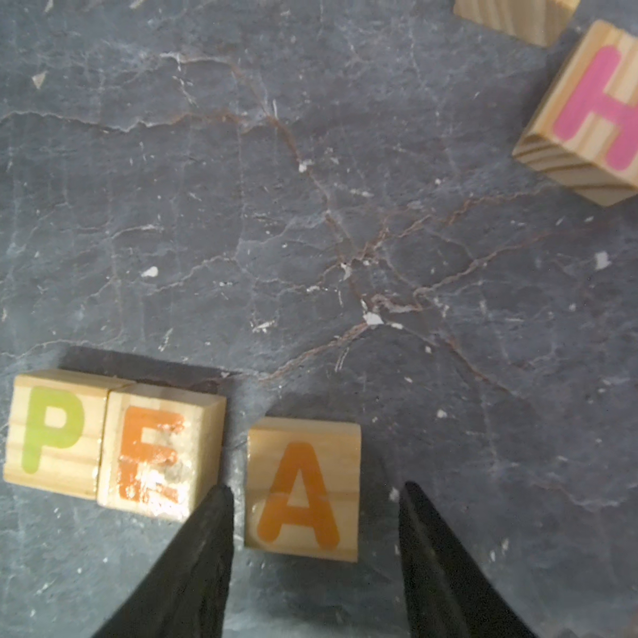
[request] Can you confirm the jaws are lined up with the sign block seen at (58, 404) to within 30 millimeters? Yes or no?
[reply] no
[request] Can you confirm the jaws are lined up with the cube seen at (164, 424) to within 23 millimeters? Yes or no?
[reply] no
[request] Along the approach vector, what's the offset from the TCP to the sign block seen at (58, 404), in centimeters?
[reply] 1.7 centimeters from the fingertips.
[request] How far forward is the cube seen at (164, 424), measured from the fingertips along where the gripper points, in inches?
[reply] Close to 0.5 inches.
